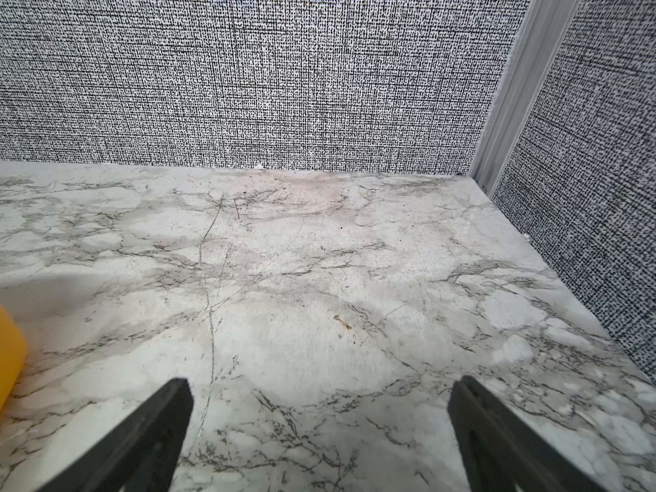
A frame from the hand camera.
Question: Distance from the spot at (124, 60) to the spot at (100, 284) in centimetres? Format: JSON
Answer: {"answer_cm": 32.3}

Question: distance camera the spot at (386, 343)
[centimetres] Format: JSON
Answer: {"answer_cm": 23.2}

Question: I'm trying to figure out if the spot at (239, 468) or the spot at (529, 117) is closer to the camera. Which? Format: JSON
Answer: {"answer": "spot at (239, 468)"}

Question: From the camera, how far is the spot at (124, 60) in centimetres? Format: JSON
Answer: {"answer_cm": 38.7}

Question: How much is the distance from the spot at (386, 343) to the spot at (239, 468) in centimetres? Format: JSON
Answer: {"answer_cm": 13.0}

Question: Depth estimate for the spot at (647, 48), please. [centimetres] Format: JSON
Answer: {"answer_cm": 26.6}

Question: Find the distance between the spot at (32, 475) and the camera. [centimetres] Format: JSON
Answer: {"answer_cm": 15.2}

